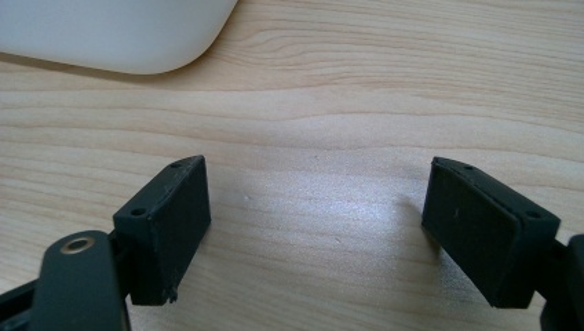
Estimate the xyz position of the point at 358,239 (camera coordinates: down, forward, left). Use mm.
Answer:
(25, 100, -22)

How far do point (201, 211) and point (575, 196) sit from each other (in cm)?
12.8

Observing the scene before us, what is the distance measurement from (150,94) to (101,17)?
36 mm

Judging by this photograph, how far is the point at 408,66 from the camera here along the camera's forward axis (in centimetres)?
13.6

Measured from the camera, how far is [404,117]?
12.3cm

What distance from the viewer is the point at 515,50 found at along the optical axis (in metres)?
0.14

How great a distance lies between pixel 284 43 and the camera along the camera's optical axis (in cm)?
14.3

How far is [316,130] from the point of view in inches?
4.71

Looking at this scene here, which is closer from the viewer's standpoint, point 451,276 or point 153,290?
point 153,290

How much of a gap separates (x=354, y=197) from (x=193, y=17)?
88 mm

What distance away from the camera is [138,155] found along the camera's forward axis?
4.48 inches

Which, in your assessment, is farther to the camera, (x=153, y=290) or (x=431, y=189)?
(x=431, y=189)

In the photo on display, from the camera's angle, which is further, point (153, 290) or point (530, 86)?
point (530, 86)

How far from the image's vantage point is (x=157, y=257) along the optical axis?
6.2cm

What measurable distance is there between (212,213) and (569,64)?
6.72 inches

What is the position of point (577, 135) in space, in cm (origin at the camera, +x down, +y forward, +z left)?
(-1.2, 11.8, -11.4)

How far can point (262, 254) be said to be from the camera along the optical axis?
0.318 ft
